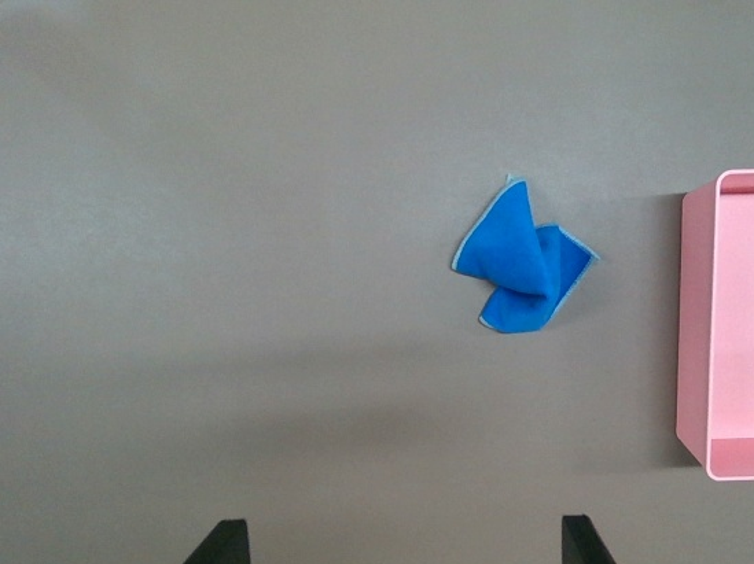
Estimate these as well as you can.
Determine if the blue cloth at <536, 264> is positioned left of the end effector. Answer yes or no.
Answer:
no
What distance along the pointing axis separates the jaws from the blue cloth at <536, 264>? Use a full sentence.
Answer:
Ignoring sideways offset, the blue cloth at <536, 264> is ahead of the fingertips along the gripper's axis by 15.9 inches.
